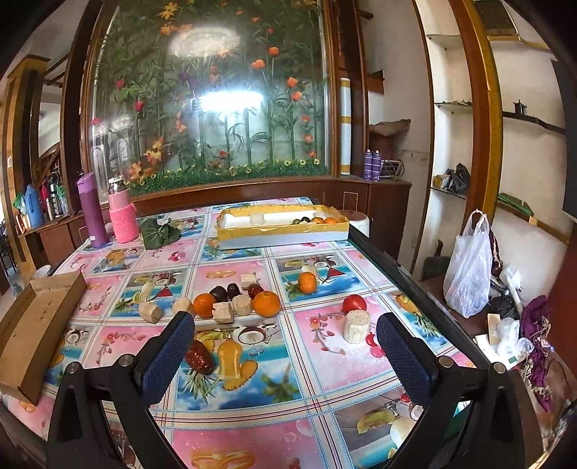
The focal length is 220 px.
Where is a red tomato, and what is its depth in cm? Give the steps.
Pixel: (354, 304)
Opposite edges: (341, 305), (365, 301)
Size in the image = sqrt((365 - 341)^2 + (305 - 301)^2) = 24 px
Real size ≈ 3.1 cm
Distance from the camera = focal length * real size / size in the image = 220 * 3.1 / 24 = 28.4 cm
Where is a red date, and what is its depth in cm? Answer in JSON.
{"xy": [199, 356], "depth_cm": 19.4}
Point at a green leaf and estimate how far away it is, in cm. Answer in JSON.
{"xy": [159, 233], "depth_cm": 48.9}
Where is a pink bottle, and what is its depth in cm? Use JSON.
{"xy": [123, 217], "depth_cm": 48.1}
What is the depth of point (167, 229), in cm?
50.6
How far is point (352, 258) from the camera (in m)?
0.42
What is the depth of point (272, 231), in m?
0.45
